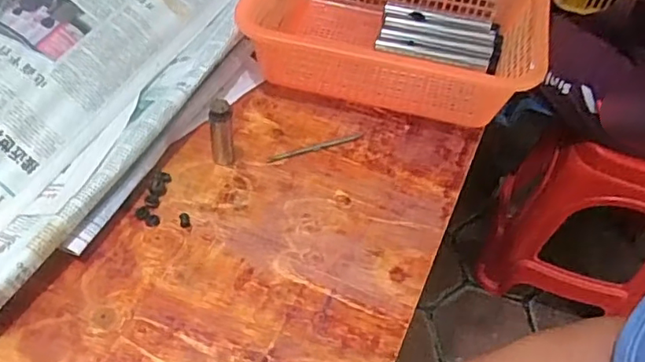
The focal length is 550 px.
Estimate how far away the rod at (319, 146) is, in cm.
63.9
